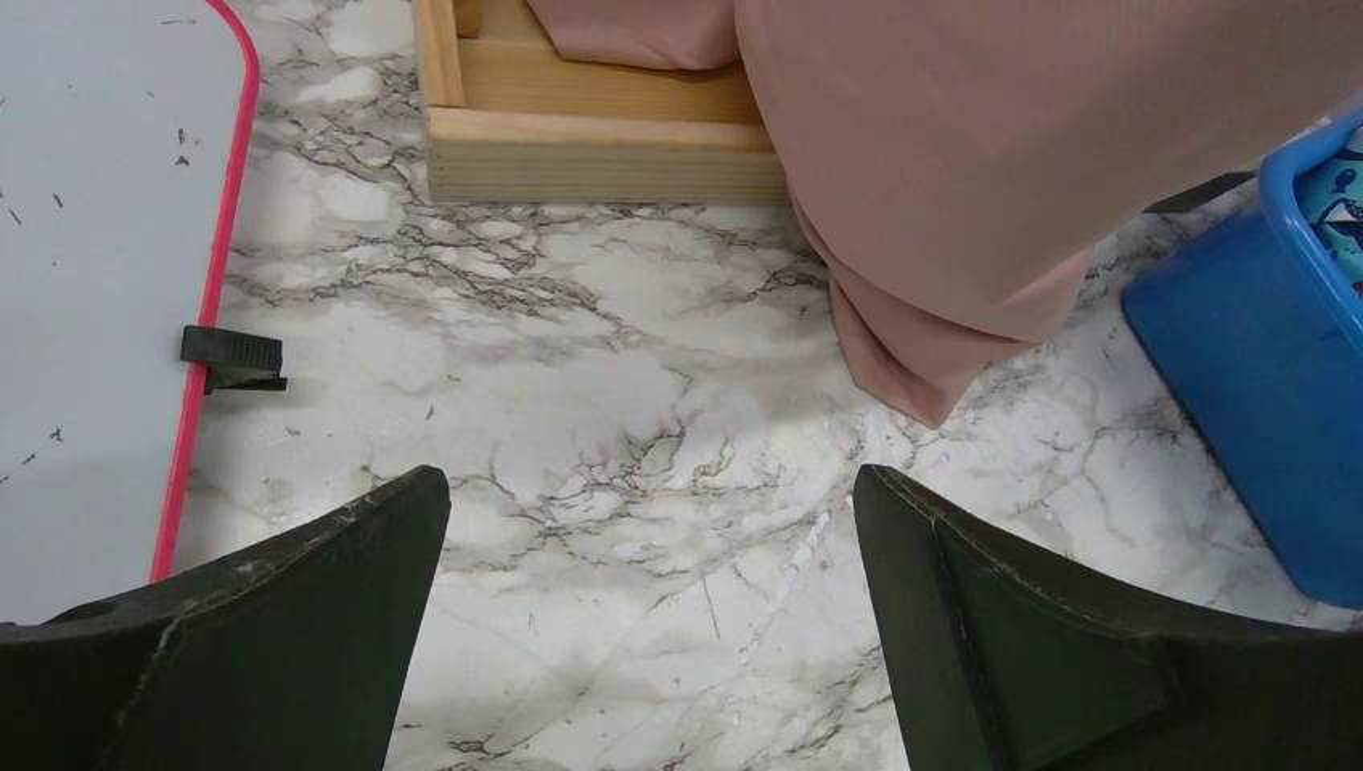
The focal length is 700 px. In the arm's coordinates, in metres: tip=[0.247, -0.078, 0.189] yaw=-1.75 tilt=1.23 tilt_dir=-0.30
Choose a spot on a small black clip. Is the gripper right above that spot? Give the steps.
Small black clip: at (243, 357)
Where the gripper would land: (538, 564)
Error right in the picture ≈ -0.117 m
Error up in the picture ≈ 0.065 m
Picture right, in the arm's axes = (cos(yaw), sin(yaw)) = (cos(-1.75), sin(-1.75)) = (-0.178, -0.984)
Picture up, in the arm's axes = (-sin(yaw), cos(yaw)) = (0.984, -0.178)
Move = error right × picture right + error up × picture up = -0.117 × (-0.178, -0.984) + 0.065 × (0.984, -0.178) = (0.085, 0.104) m
Target = tip + move = (0.247, -0.078) + (0.085, 0.104) = (0.332, 0.026) m
Distance to move = √(0.085² + 0.104²) = 0.134 m
Lined up (within 0.02 m)? 0.134 ≥ 0.02, so no
